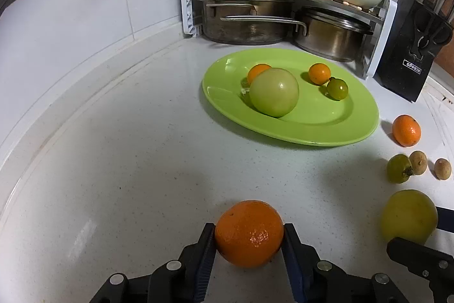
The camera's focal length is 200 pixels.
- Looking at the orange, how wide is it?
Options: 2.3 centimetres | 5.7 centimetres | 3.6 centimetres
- 3.6 centimetres
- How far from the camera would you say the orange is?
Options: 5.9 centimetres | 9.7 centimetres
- 9.7 centimetres
